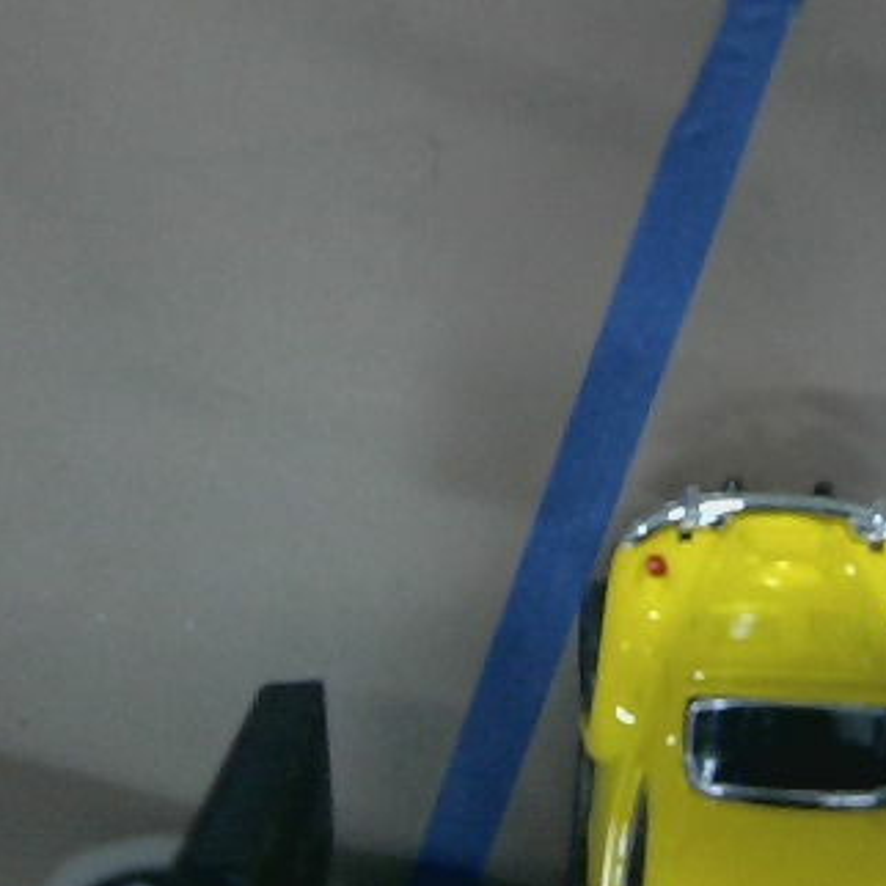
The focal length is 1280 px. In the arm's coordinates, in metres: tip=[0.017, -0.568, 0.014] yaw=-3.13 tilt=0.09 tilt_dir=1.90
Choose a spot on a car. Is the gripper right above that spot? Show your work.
Car: at (766, 647)
Where the gripper would land: (649, 722)
Error right in the picture ≈ 0.014 m
Error up in the picture ≈ 0.012 m
Picture right, in the arm's axes = (cos(yaw), sin(yaw)) = (cos(-3.13), sin(-3.13)) = (-1.000, -0.012)
Picture up, in the arm's axes = (-sin(yaw), cos(yaw)) = (0.012, -1.000)
Move = error right × picture right + error up × picture up = 0.014 × (-1.000, -0.012) + 0.012 × (0.012, -1.000) = (-0.014, -0.012) m
Target = tip + move = (0.017, -0.568) + (-0.014, -0.012) = (0.003, -0.580) m
Distance to move = √((-0.014)² + (-0.012)²) = 0.018 m
Lined up (within 0.02 m)? 0.018 < 0.02, so yes
